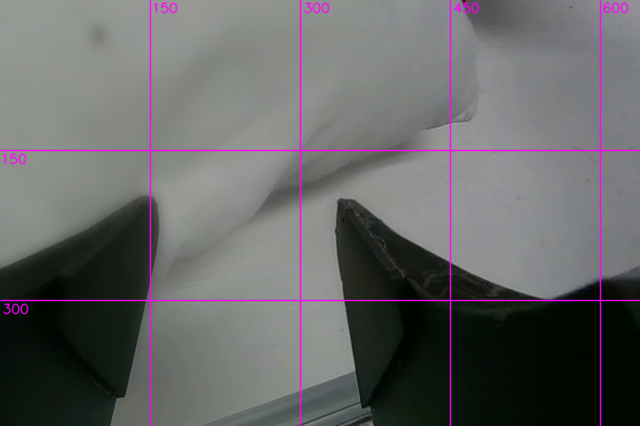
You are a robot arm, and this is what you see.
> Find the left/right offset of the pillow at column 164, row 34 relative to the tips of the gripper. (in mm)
33 left
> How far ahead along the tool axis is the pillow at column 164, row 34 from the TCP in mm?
68
